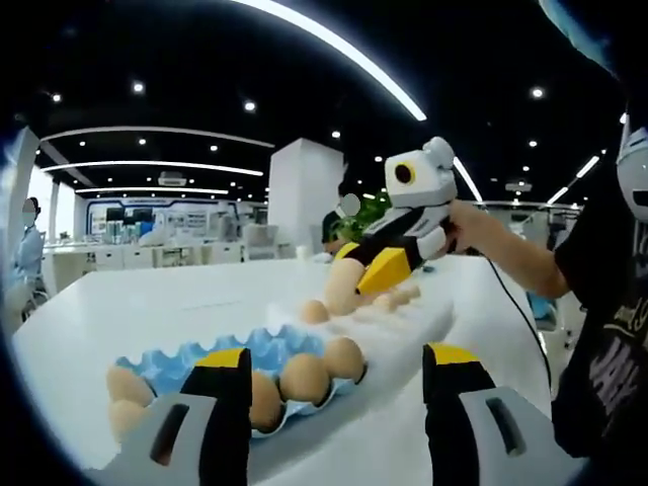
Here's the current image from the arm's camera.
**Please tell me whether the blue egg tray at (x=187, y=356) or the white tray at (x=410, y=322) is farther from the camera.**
The white tray

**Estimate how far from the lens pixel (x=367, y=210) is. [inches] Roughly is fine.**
~34 inches

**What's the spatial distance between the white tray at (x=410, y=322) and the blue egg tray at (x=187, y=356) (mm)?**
~298 millimeters

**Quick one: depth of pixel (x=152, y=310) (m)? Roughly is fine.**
~0.32 meters

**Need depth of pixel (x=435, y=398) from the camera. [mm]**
~64 millimeters

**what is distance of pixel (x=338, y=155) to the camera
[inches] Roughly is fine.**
~159 inches

